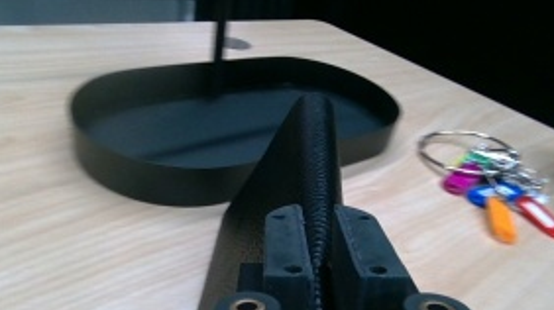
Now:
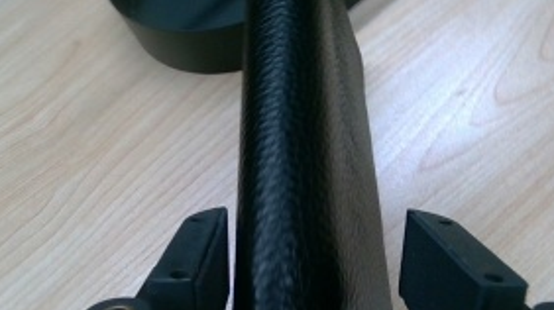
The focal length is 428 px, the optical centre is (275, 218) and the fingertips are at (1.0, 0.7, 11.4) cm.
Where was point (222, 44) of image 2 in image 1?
[159, 178]
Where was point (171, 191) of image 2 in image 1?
[68, 277]
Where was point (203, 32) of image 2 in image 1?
[148, 163]
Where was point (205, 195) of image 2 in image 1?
[103, 288]
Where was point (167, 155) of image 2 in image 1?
[73, 248]
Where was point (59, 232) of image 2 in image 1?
out of view
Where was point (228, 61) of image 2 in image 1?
[159, 194]
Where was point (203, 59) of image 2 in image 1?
[136, 185]
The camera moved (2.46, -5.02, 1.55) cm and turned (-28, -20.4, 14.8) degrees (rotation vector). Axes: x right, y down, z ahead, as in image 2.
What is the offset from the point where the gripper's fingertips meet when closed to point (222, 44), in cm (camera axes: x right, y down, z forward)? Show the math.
Same point in image 1: (159, 178)
Lens distortion: small
With the camera's turn undone = (159, 178) rotated by (28, 20.4, -14.8) degrees = (272, -39)
Shift in y = -39 - 44 = -83 px
Pixels from centre = -39 - 218 = -257 px
Depth = (focal length × move down - pixels from centre × move ahead) / shift = (428 × (-5.02) - (-257) × 1.55) / (-83) = (-2148.56 - (-398.35)) / (-83) = -1750.21 / (-83) = 21.1 cm
Right of the camera = (x - centre x) × depth / focal length = (222 - 275) × 21.1 / 428 = -2.6 cm
Down from the camera = (y - centre y) × depth / focal length = (44 - 218) × 21.1 / 428 = -8.6 cm
From the fingertips = (right, down, depth) - fingertips = (-2.6, -8.6, 21.1) - (1.0, 0.7, 11.4) = (-3.6, -9.3, 9.7) cm
Between the fingers? no
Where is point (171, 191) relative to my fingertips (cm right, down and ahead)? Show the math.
Same point in image 1: (68, 277)
Lens distortion: small
With the camera's turn undone = (68, 277) rotated by (28, 20.4, -14.8) degrees = (225, 96)
Shift in y = 96 - 191 = -95 px
Pixels from centre = 96 - 218 = -122 px
Depth = (focal length × move down - pixels from centre × move ahead) / shift = (428 × (-5.02) - (-122) × 1.55) / (-95) = (-2148.56 - (-189.1)) / (-95) = -1959.46 / (-95) = 20.6 cm
Right of the camera = (x - centre x) × depth / focal length = (171 - 275) × 20.6 / 428 = -5.0 cm
Down from the camera = (y - centre y) × depth / focal length = (191 - 218) × 20.6 / 428 = -1.3 cm
From the fingertips = (right, down, depth) - fingertips = (-5.0, -1.3, 20.6) - (1.0, 0.7, 11.4) = (-6.0, -2.0, 9.2) cm
Between the fingers? no
